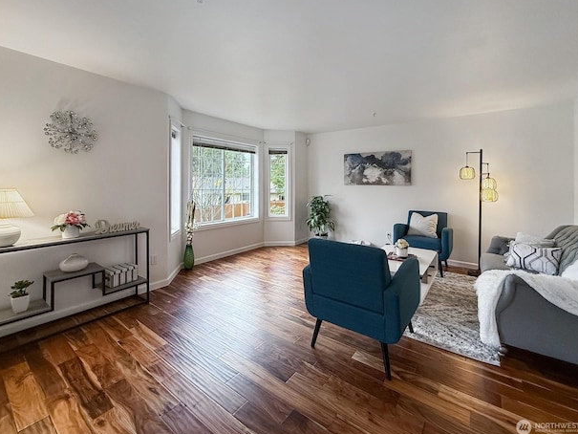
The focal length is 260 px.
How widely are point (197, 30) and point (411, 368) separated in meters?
3.04

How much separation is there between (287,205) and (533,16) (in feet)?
15.1

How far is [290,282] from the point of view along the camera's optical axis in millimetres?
3663

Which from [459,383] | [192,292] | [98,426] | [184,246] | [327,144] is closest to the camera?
[98,426]

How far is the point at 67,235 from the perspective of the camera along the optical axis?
7.98 ft

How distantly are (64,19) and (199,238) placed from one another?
3194 mm

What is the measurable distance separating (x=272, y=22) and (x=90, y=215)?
8.62 feet

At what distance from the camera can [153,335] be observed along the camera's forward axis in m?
2.34

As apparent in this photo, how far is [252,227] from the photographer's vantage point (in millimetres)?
5565

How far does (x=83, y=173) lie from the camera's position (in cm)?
271

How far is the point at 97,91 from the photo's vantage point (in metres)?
2.75

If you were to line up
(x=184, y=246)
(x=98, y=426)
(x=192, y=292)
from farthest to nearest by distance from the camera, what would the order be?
(x=184, y=246) → (x=192, y=292) → (x=98, y=426)

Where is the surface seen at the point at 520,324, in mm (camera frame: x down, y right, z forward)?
(773, 1664, 1888)

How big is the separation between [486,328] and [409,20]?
2347 mm

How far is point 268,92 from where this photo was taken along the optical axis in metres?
3.33

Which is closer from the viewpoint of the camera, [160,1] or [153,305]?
[160,1]

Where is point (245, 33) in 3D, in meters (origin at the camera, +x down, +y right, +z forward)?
(-1.45, -0.35, 2.03)

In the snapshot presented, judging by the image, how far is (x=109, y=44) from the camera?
2.17 m

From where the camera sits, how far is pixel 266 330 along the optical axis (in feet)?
7.95

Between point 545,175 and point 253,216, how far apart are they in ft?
16.2

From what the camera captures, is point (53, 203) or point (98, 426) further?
point (53, 203)

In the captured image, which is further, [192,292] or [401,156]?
[401,156]

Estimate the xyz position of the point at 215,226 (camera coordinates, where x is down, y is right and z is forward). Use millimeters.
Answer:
(162, -1350, 4713)
